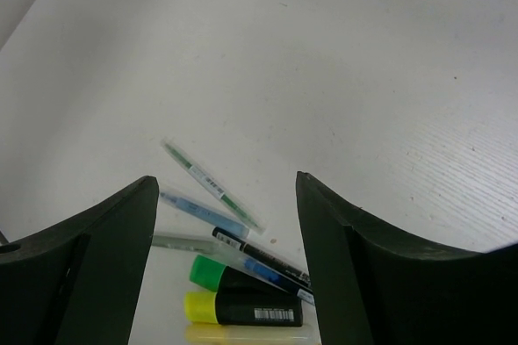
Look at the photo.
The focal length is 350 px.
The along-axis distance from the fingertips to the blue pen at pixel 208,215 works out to 8 cm.
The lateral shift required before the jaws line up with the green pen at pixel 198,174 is 4 cm to the left.
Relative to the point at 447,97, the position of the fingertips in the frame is lower.
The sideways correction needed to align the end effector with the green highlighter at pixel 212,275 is 2 cm to the left.
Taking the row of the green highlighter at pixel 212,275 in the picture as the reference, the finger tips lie above it.
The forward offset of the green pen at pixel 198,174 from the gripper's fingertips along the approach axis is 12 cm.
